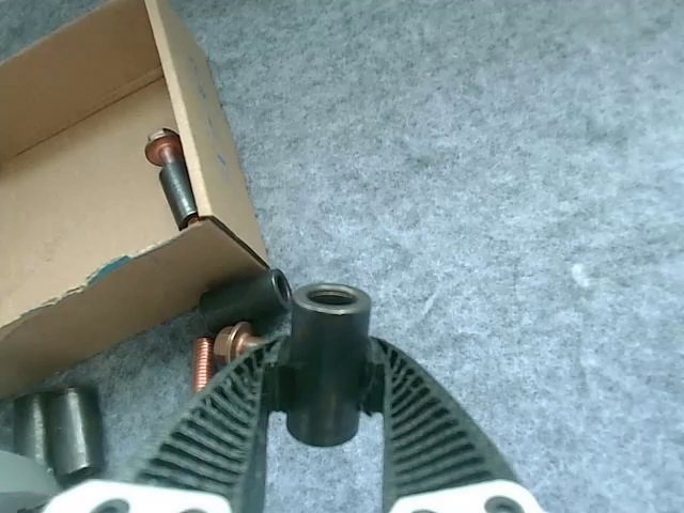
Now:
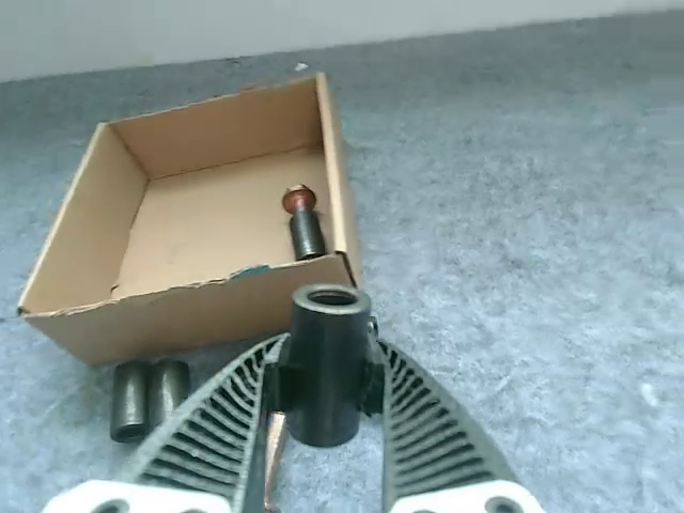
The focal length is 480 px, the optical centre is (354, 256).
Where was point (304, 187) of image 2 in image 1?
[167, 132]
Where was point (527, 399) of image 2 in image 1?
[456, 315]
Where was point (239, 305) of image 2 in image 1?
[119, 299]
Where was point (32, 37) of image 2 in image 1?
out of view
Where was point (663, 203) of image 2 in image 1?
[574, 45]
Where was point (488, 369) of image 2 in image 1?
[411, 292]
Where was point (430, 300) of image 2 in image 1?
[337, 230]
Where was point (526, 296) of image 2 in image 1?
[438, 197]
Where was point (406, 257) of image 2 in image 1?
[303, 184]
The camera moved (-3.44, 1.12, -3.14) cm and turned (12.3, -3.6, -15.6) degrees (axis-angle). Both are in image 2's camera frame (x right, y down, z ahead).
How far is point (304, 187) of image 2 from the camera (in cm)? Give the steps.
In image 1: (167, 132)
Lens distortion: small
With the camera's turn undone = (167, 132) rotated by (-12.3, 3.6, 15.6) degrees = (231, 199)
Disparity in x = 231 − 304 = -73 px
Pixels from centre = 231 − 354 = -123 px
Depth = (focal length × move right − pixels from centre × move ahead) / disparity = (480 × (-3.44) − (-123) × (-3.14)) / (-73) = (-1651.2 − 386.22) / (-73) = -2037.42 / (-73) = 27.9 cm
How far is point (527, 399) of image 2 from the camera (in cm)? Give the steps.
In image 1: (456, 315)
Lens distortion: small
With the camera's turn undone = (456, 315) rotated by (-12.3, 3.6, 15.6) degrees = (459, 457)
Disparity in x = 459 − 527 = -68 px
Pixels from centre = 459 − 354 = 105 px
Depth = (focal length × move right − pixels from centre × move ahead) / disparity = (480 × (-3.44) − 105 × (-3.14)) / (-68) = (-1651.2 − (-329.7)) / (-68) = -1321.5 / (-68) = 19.4 cm
